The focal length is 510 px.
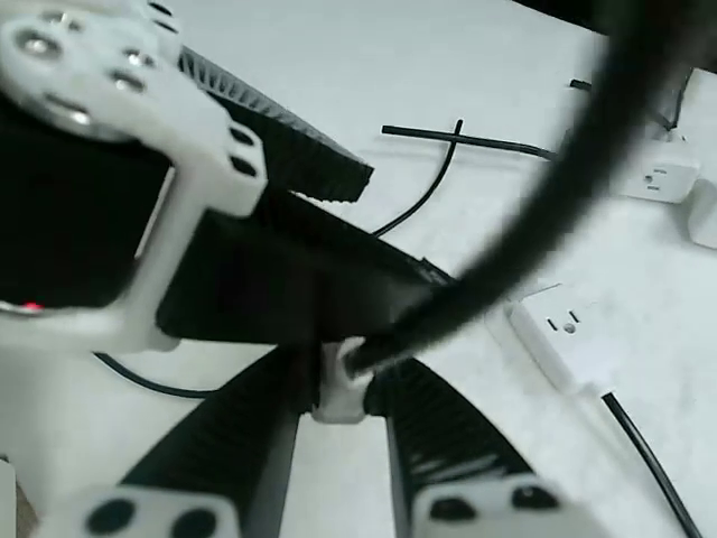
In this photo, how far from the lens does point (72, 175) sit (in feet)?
0.245

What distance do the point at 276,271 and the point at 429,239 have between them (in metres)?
0.217

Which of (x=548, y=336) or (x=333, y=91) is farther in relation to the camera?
(x=333, y=91)

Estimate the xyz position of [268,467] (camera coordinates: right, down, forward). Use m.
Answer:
(-0.015, 0.036, 0.089)

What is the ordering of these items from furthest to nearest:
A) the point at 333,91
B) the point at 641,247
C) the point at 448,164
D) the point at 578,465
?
the point at 333,91 → the point at 448,164 → the point at 641,247 → the point at 578,465

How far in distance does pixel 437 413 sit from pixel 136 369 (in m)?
0.204

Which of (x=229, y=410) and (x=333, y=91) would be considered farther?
(x=333, y=91)

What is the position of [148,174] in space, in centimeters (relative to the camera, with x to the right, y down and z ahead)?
(-3.2, -1.4, 7.9)

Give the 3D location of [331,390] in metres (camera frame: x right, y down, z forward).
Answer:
(-0.005, 0.031, 0.123)

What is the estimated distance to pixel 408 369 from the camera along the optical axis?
0.117 m

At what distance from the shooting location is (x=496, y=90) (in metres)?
0.391

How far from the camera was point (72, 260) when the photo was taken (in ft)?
0.269

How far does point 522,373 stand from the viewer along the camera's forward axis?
248 millimetres

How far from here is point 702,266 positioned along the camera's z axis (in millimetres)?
280

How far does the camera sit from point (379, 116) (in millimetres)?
381

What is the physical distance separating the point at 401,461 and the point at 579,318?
205mm

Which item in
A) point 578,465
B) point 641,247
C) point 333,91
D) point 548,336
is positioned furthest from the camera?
point 333,91

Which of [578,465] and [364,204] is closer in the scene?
[578,465]

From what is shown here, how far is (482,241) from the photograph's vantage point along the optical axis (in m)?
0.301

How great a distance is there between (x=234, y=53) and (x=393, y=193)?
22.3 centimetres

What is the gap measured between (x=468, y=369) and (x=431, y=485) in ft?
0.577

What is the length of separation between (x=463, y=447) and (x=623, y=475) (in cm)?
16.9

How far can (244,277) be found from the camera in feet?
0.310
